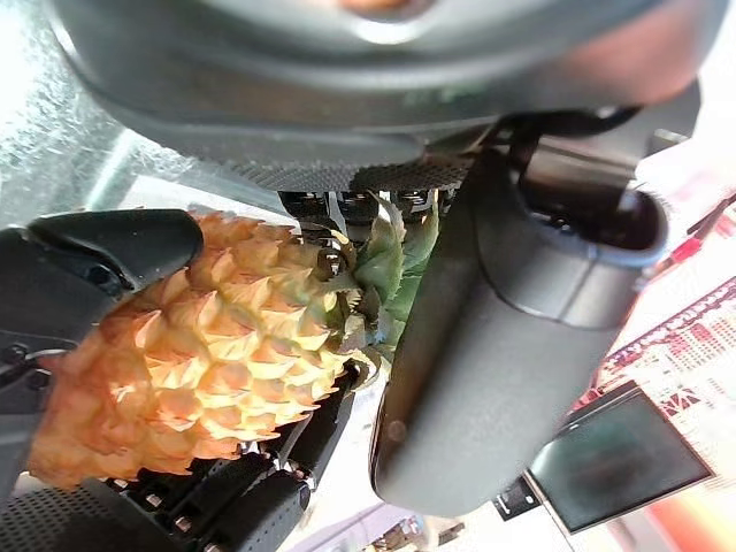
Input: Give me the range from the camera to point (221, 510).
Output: About 12.2 cm from the camera.
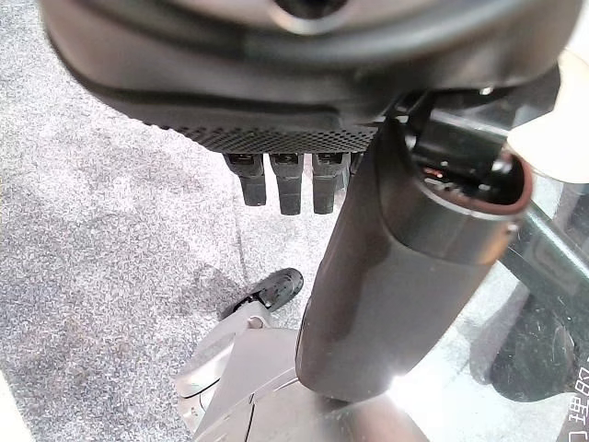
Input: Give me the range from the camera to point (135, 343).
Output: About 52.1 cm from the camera.
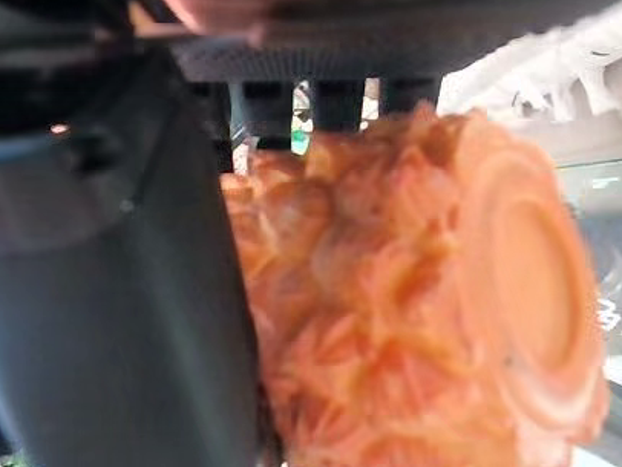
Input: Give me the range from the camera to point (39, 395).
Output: About 5.8 cm from the camera.
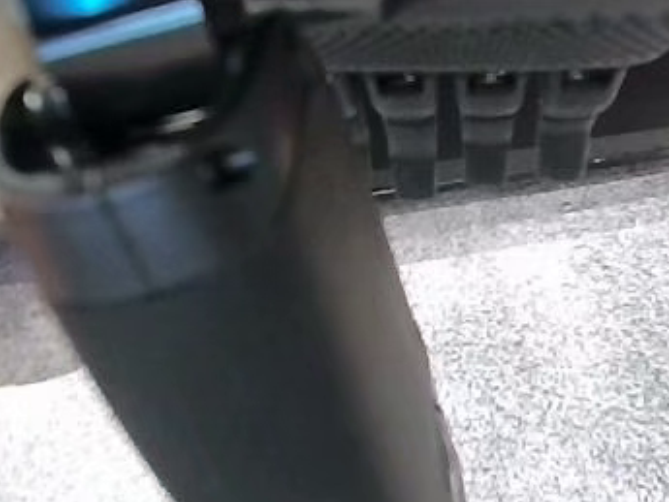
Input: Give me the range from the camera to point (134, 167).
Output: About 5.8 cm from the camera.
